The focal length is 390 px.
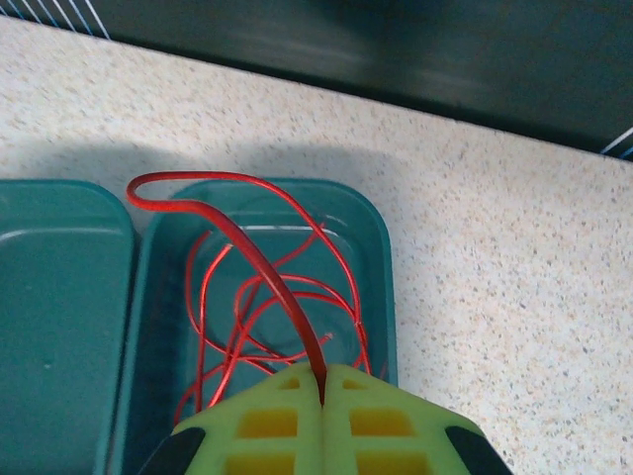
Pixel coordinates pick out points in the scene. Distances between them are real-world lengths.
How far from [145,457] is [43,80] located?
351 millimetres

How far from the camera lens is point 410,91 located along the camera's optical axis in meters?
0.36

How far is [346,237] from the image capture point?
12.30 inches

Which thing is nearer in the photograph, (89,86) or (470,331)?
(470,331)

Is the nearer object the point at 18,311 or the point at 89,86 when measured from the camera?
the point at 18,311

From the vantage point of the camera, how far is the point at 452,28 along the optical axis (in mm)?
288

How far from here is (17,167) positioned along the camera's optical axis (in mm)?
339

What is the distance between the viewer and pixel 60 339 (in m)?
0.29

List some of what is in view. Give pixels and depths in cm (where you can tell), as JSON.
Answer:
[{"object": "red cable", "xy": [259, 287]}, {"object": "tray", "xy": [388, 298], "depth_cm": 24.9}]

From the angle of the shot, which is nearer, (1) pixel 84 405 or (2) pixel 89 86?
(1) pixel 84 405

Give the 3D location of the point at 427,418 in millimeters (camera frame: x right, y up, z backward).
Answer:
(19, -30, -66)

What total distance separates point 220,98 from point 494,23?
0.24m

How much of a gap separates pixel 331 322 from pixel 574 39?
27.1cm

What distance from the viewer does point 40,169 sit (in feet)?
1.11

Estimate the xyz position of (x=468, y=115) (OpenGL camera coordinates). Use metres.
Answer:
(0.144, 0.121, -0.369)

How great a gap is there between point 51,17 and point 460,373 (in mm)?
501

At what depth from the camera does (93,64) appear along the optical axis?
0.37 m

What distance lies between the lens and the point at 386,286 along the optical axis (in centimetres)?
25.1
